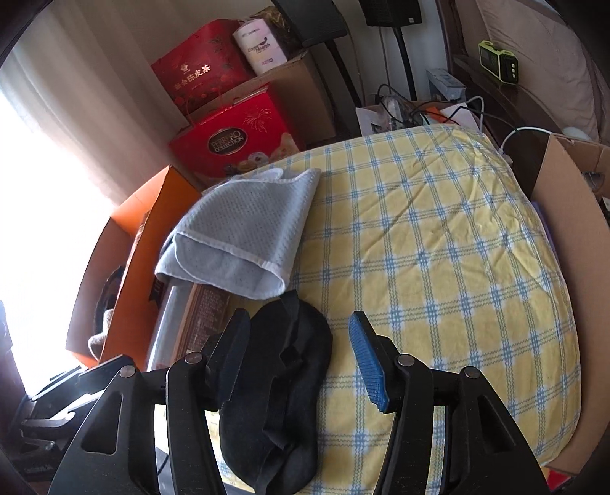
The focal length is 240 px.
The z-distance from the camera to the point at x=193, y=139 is 0.517 metres.
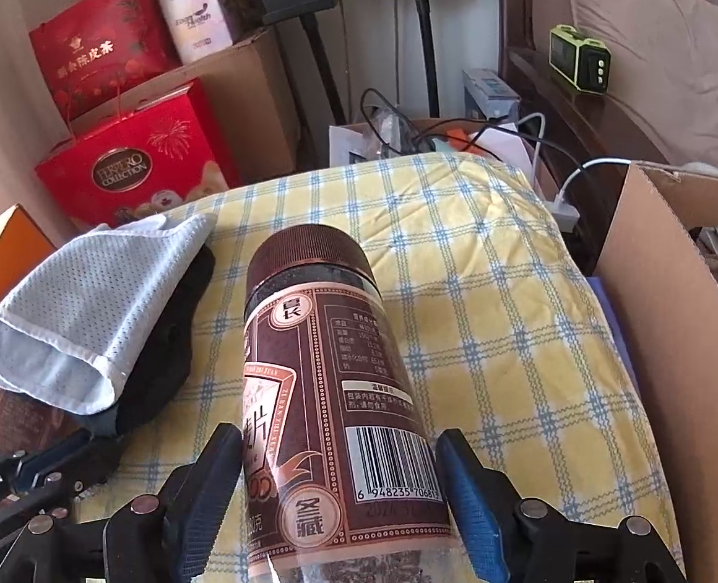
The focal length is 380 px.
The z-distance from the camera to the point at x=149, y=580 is 0.045 metres.
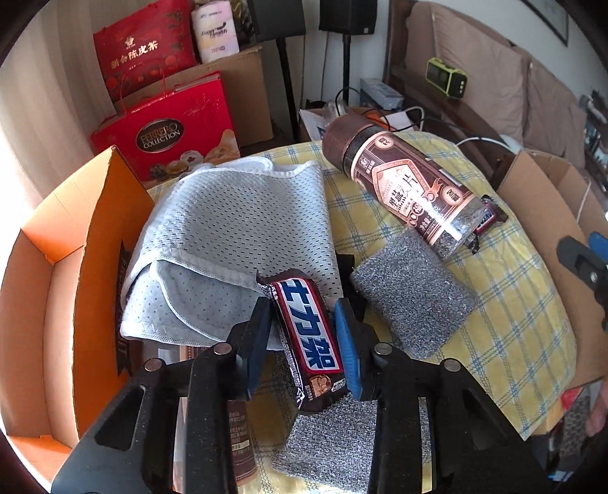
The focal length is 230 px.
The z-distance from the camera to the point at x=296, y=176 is 0.202 metres.
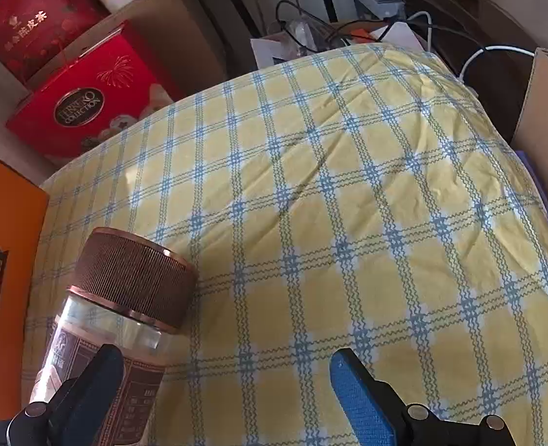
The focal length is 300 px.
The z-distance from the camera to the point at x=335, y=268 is 0.149 metres.
